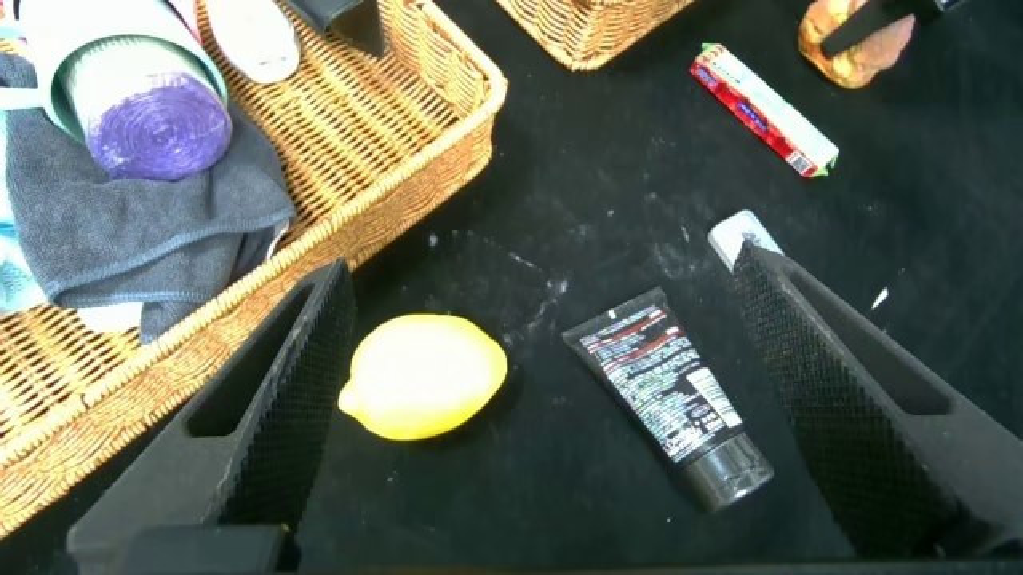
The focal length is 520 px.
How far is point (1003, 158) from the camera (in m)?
0.432
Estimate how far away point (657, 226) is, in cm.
36.7
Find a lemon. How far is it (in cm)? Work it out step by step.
Position in the image: (427, 361)
Edges: (375, 433), (466, 319)
Span in pixels = √((466 − 375)² + (433 − 319)²) = 146 px
Actual span ≈ 7.4 cm
Distance from the camera = focal length × actual span ÷ span in pixels = 520 × 7.4 ÷ 146 = 26.4 cm
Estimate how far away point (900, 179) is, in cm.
41.1
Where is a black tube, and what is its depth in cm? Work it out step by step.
Position in the image: (633, 345)
Edges: (610, 310), (730, 504)
Span in pixels = √((730 − 610)² + (504 − 310)²) = 228 px
Actual span ≈ 12.9 cm
Distance from the camera = focal length × actual span ÷ span in pixels = 520 × 12.9 ÷ 228 = 29.4 cm
